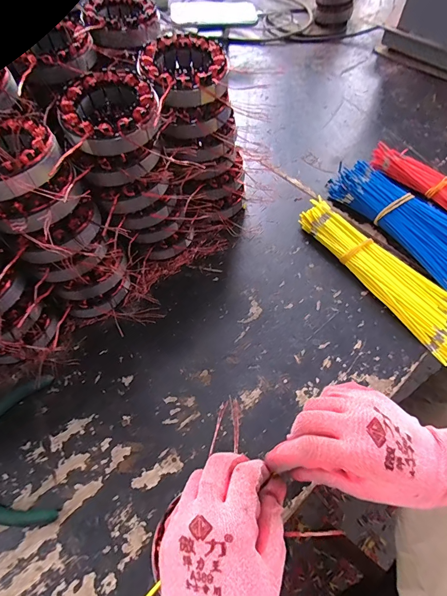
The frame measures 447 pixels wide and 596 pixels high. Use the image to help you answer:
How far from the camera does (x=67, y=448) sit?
330 mm

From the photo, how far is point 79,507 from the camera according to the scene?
303 mm

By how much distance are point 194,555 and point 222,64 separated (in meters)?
0.400

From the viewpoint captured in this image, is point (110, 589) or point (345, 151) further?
point (345, 151)

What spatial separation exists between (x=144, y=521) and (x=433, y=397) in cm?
41.3

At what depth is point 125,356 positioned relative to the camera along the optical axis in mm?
381

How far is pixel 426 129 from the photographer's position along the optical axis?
23.27 inches

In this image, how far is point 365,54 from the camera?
741mm

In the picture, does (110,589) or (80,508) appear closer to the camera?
(110,589)

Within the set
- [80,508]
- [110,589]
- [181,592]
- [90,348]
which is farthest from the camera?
[90,348]

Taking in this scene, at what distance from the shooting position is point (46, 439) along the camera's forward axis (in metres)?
0.336

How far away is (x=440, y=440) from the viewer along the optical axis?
0.261 m

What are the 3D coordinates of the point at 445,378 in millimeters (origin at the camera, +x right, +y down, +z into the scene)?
(315, 115, 495)

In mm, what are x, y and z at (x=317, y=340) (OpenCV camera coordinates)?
(103, 46, 385)

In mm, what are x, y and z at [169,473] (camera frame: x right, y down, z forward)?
(-49, 159, 315)

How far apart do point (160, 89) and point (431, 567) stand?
1.818 ft

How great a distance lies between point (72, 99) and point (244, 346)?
0.950ft

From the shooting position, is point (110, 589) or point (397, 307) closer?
point (110, 589)

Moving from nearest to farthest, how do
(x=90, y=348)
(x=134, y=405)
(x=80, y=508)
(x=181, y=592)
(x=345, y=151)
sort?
(x=181, y=592) → (x=80, y=508) → (x=134, y=405) → (x=90, y=348) → (x=345, y=151)

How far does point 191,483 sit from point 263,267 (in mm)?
264

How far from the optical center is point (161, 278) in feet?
1.430

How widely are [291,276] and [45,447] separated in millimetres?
322

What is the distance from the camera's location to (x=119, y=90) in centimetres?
32.7
